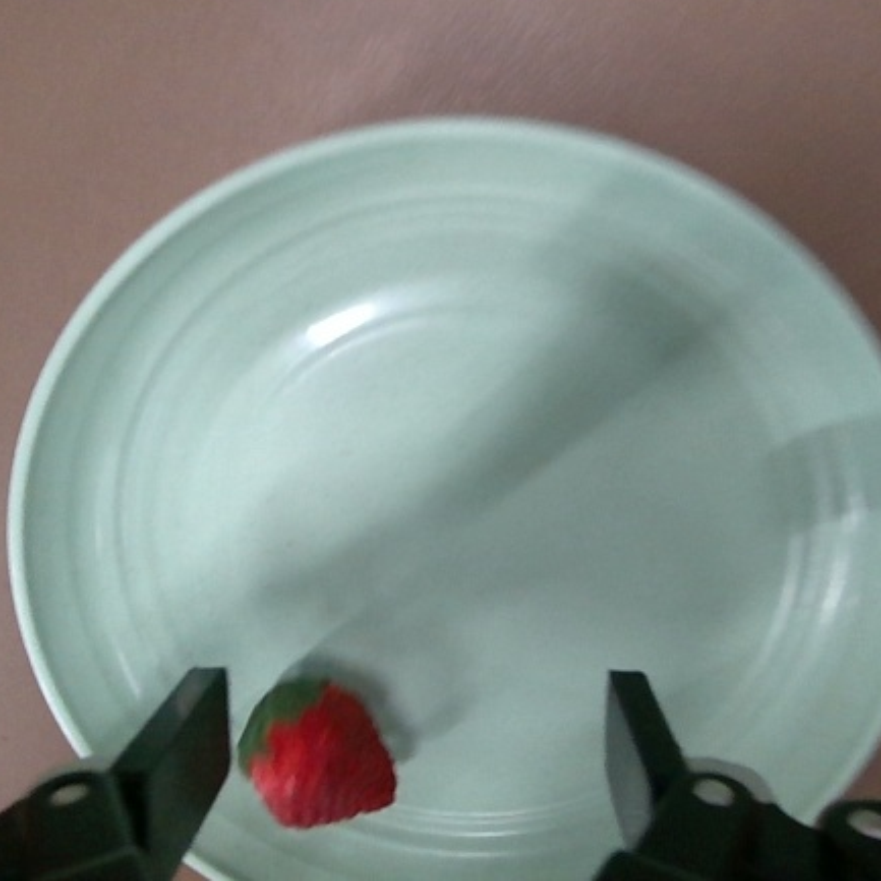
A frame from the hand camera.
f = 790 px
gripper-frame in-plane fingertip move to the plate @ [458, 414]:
1 cm to the right and 6 cm up.
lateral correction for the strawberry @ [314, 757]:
Left.
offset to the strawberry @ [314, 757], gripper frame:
3 cm to the left, 2 cm down and 2 cm forward.
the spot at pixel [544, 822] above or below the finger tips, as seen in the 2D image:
Below.
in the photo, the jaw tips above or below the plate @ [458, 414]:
Below.
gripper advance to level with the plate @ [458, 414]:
2 cm.
